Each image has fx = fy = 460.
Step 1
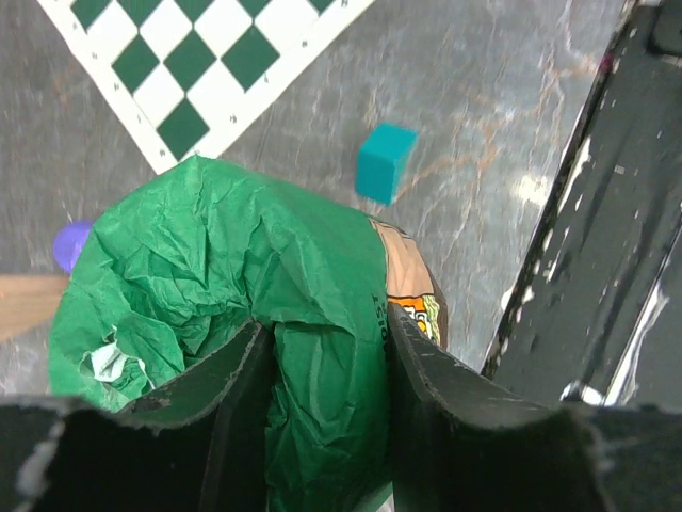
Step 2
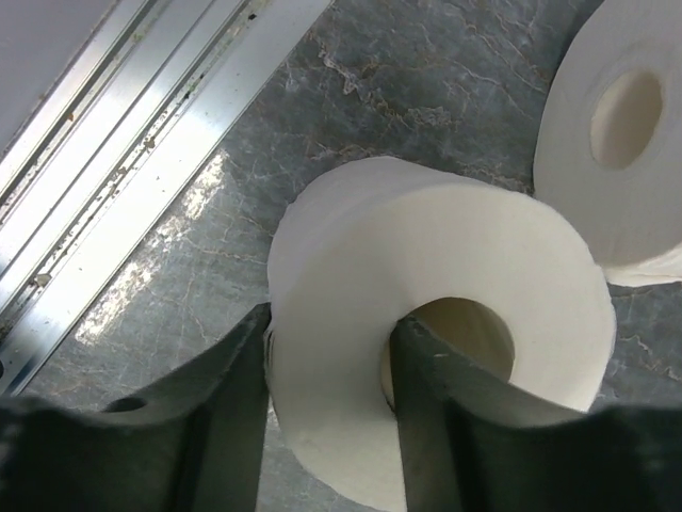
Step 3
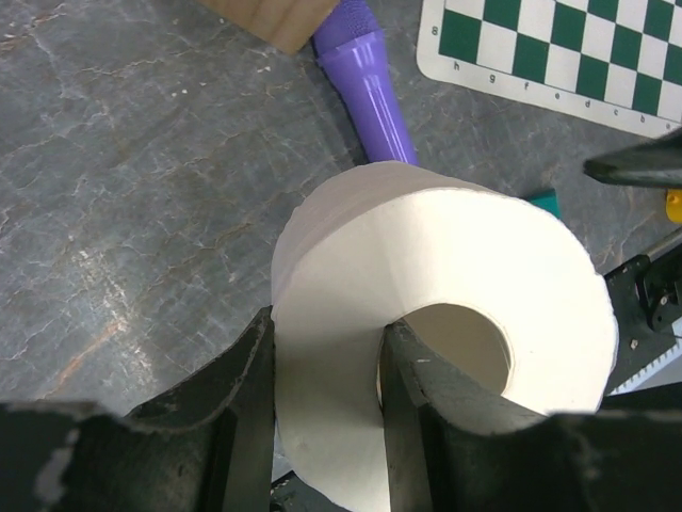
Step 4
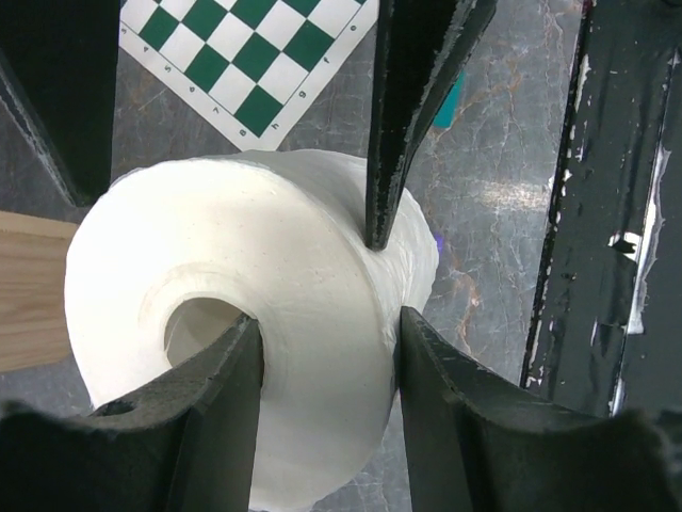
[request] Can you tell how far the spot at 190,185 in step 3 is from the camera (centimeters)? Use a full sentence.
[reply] The spot at 190,185 in step 3 appears at a camera distance of 31.8 centimetres.
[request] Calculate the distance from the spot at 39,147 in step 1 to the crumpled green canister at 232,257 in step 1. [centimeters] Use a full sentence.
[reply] The actual distance between the spot at 39,147 in step 1 and the crumpled green canister at 232,257 in step 1 is close to 36.9 centimetres.
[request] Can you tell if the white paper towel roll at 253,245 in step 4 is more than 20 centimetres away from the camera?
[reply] No.
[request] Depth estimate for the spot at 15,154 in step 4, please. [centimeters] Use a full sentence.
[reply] The spot at 15,154 in step 4 sits 50.4 centimetres from the camera.
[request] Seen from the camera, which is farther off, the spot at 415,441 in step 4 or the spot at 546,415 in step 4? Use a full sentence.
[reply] Of the two, the spot at 415,441 in step 4 and the spot at 546,415 in step 4, the farther is the spot at 415,441 in step 4.
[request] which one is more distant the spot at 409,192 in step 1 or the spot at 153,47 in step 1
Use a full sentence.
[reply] Of the spot at 409,192 in step 1 and the spot at 153,47 in step 1, the camera is farther from the spot at 153,47 in step 1.
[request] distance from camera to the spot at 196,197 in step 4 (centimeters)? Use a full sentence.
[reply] The range from the camera to the spot at 196,197 in step 4 is 12.7 centimetres.
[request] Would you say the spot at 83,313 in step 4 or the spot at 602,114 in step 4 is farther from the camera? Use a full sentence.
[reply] Of the spot at 83,313 in step 4 and the spot at 602,114 in step 4, the one with the larger depth is the spot at 602,114 in step 4.
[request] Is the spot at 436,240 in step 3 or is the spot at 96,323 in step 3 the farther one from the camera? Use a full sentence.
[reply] Of the spot at 436,240 in step 3 and the spot at 96,323 in step 3, the one sitting further away is the spot at 96,323 in step 3.
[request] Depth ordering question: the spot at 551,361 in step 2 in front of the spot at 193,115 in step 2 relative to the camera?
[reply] Yes.
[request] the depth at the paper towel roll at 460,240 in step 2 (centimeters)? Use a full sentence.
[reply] Along the camera's viewing axis, the paper towel roll at 460,240 in step 2 is 11.7 centimetres out.
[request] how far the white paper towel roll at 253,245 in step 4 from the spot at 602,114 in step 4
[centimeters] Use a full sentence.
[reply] Measured in 3D, the distance from the white paper towel roll at 253,245 in step 4 to the spot at 602,114 in step 4 is 33.3 centimetres.
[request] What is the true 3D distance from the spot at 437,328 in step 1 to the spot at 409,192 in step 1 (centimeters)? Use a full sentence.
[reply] The straight-line distance between the spot at 437,328 in step 1 and the spot at 409,192 in step 1 is 14.3 centimetres.
